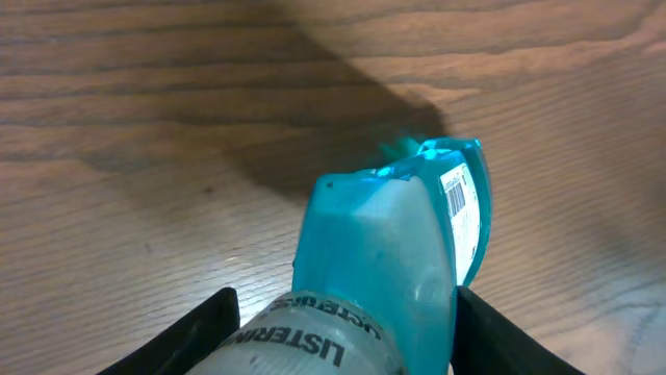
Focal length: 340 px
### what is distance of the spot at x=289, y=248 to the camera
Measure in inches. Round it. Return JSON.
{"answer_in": 7}

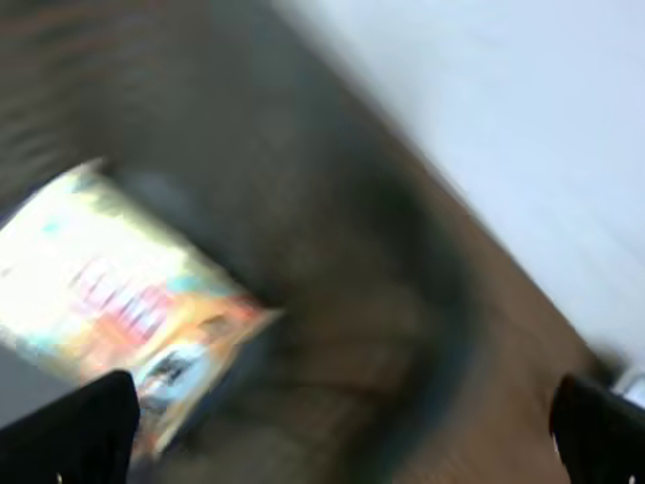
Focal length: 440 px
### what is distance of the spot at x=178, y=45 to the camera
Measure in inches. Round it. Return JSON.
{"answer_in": 20}

